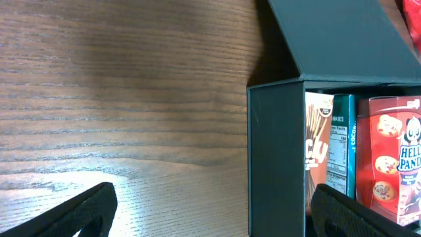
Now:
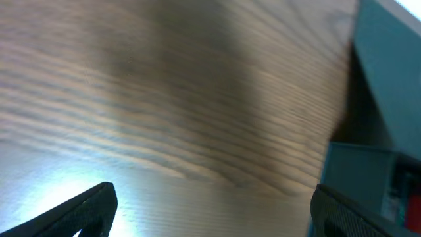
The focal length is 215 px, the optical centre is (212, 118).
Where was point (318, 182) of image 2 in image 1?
[247, 138]
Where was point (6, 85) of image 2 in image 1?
out of view
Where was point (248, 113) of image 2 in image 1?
[116, 87]
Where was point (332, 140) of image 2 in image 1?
[250, 85]
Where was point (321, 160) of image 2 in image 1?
[244, 112]
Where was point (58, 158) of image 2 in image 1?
out of view
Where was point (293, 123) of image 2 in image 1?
[189, 80]
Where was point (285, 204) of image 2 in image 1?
[210, 176]
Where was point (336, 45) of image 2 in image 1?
out of view
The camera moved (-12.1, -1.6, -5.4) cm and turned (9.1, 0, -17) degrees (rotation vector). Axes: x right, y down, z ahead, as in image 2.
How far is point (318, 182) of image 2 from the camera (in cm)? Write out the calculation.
Match in image 1: (247, 138)
Lens distortion: small
Without the rotation = (247, 138) rotated by (-9.1, 0, 17) degrees = (235, 183)
Parallax in x = 235 − 318 = -83 px
Pixels from centre = 235 − 212 = 23 px
Depth = (focal length × move right − pixels from centre × move ahead) ÷ parallax = (215 × (-12.1) − 23 × (-5.4)) ÷ (-83) = (-2601.5 − (-124.2)) ÷ (-83) = -2477.3 ÷ (-83) = 29.8 cm
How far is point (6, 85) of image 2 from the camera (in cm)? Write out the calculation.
Match in image 1: out of view, so can't triangulate
Estimated depth ≈ 16.7 cm
